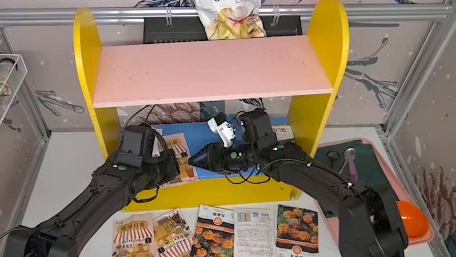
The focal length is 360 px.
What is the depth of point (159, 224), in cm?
99.8
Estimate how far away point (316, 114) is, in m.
0.799
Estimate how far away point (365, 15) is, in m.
0.943
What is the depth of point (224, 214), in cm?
101.3
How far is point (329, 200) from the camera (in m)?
0.622
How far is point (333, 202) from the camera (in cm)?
61.2
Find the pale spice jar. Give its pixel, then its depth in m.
(2, 76), 0.872 m
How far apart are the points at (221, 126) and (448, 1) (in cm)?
67.7
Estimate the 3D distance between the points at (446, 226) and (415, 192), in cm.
14.5
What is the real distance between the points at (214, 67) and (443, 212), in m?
0.769
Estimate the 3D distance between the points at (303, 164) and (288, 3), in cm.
50.7
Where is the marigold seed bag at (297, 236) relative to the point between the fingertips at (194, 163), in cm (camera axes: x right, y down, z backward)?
27.8, 19.5, -4.5
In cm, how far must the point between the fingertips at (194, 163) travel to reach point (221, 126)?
12.0
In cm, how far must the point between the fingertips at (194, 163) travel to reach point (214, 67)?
25.8
